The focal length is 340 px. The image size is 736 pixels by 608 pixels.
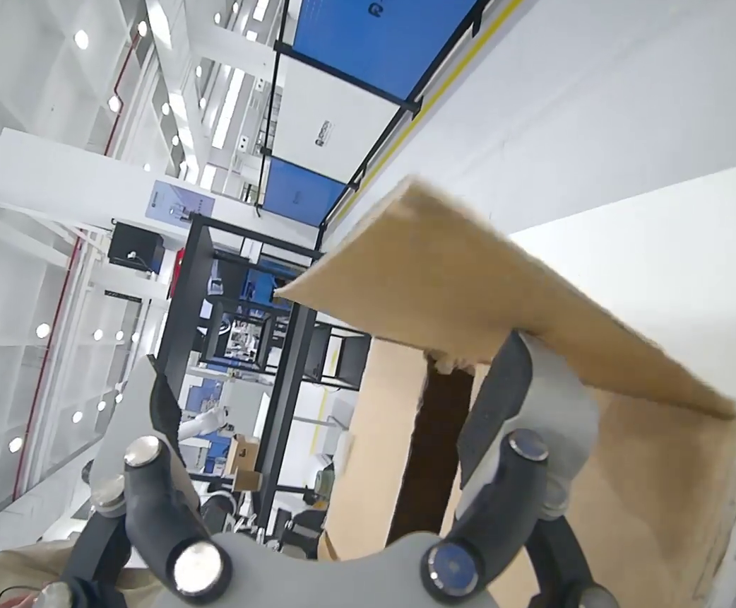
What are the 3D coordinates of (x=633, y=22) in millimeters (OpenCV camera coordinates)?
(941, -993, 1195)

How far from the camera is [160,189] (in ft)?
9.941

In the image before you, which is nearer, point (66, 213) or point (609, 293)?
point (609, 293)

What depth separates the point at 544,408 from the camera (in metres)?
0.078

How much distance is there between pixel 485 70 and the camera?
82.01 inches

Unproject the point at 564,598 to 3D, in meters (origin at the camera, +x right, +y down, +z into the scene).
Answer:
(0.040, 0.060, 0.066)

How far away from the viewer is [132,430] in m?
0.081

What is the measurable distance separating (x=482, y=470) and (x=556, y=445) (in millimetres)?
18

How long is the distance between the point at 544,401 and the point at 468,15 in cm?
285.6

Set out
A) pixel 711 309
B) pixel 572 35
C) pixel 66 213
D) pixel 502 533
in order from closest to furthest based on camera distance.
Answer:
pixel 502 533 < pixel 711 309 < pixel 572 35 < pixel 66 213

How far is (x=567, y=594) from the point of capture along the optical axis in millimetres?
66

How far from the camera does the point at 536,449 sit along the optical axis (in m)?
0.072

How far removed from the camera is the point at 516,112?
5.558ft

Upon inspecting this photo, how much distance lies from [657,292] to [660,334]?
0.035 m

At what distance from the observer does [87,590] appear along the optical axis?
0.182 ft

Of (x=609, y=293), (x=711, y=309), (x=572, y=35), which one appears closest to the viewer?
(x=711, y=309)

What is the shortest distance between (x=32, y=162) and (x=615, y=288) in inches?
166.98

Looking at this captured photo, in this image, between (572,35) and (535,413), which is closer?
(535,413)

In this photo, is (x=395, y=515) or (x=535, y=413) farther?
(x=395, y=515)

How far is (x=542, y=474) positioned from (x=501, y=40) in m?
2.597

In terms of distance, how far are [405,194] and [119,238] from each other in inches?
153.55

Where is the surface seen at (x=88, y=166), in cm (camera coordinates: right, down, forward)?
(-252.7, -123.4, 287.3)

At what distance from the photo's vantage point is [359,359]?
6.396 ft
